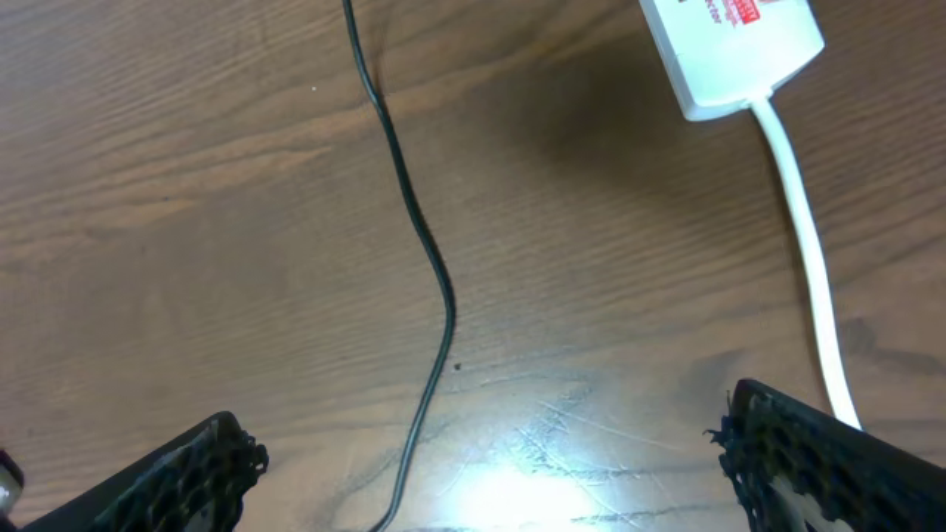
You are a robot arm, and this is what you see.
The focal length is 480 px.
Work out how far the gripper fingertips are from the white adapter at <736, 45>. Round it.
approximately 23 cm
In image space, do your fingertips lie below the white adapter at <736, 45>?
yes
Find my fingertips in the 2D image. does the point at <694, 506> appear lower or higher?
lower
